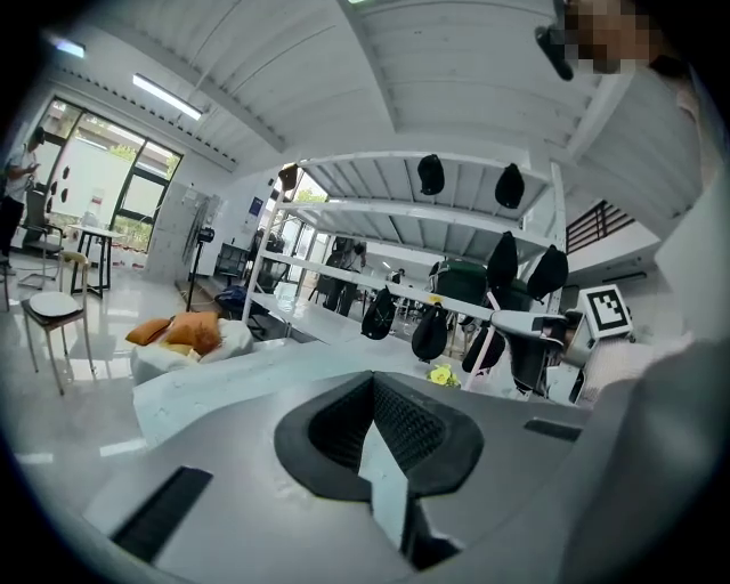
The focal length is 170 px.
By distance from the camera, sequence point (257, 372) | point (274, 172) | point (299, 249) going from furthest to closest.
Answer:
point (299, 249), point (274, 172), point (257, 372)

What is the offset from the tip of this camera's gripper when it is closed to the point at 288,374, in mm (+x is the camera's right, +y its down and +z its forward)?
(-247, 204, 353)

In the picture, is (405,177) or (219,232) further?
(219,232)

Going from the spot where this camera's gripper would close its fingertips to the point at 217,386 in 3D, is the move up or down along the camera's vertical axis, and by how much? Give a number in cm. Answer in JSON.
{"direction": "down", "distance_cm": 17.4}

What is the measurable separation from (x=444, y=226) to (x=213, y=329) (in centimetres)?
173.2

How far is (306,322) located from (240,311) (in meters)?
0.98

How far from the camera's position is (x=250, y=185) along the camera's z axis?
335.5 cm

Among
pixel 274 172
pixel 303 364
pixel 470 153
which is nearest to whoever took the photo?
pixel 303 364

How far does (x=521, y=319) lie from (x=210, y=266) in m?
4.63

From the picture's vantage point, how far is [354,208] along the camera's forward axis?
0.98m

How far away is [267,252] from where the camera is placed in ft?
4.08

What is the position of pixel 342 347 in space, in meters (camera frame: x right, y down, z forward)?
(-0.123, 0.290, 0.838)

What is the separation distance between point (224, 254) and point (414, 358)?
432.3 cm

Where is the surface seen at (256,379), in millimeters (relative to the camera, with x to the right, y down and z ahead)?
(-298, 241, 385)

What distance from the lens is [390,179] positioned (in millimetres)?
1242

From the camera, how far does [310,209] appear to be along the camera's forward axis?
1.14m

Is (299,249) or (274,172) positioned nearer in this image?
(274,172)

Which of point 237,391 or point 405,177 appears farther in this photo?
point 405,177

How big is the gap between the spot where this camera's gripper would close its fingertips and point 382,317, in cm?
69.4

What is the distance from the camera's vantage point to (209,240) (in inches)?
57.41

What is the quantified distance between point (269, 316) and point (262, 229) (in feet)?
10.88

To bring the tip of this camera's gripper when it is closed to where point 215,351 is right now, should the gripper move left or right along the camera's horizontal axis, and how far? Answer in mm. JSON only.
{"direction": "left", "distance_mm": 960}

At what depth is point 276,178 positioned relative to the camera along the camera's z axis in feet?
13.13

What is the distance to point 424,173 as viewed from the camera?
0.79 meters

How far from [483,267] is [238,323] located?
5.944ft

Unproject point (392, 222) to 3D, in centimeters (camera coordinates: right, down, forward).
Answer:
(17.1, -44.7, 109.8)

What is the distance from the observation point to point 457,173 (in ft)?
3.02
